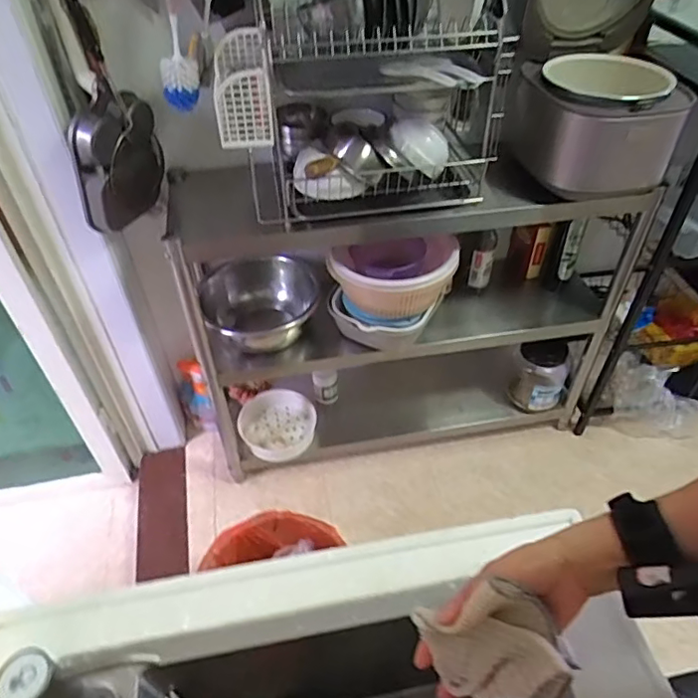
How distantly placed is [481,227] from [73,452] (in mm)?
1358

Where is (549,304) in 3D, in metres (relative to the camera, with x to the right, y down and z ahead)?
(0.541, -0.120, 1.518)

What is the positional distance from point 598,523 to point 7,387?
1.433 meters

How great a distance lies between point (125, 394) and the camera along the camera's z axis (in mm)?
1505

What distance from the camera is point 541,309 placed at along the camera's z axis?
149.7 centimetres

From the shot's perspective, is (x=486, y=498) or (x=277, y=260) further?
(x=486, y=498)

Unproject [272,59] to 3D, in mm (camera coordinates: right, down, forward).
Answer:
(-120, -457, 886)

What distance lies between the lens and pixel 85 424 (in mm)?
1531

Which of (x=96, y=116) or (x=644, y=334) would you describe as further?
(x=644, y=334)

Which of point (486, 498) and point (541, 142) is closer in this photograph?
point (541, 142)

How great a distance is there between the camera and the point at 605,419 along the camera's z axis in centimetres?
179.4

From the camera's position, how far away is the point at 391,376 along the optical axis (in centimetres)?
167.2

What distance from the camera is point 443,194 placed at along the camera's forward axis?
1.139 m

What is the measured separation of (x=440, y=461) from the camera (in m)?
1.679

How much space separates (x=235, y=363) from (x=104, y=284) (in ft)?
1.125

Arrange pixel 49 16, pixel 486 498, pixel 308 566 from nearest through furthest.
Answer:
pixel 308 566 → pixel 49 16 → pixel 486 498

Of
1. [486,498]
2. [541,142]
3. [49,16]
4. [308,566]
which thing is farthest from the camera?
[486,498]

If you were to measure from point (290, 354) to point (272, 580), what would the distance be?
0.812 metres

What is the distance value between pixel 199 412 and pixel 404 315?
0.791 meters

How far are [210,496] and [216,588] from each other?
106.9 cm

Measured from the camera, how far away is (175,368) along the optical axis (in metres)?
1.611

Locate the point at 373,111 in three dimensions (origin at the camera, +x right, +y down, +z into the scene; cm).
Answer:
(5.0, -49.1, 116.3)

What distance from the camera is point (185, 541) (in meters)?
1.473
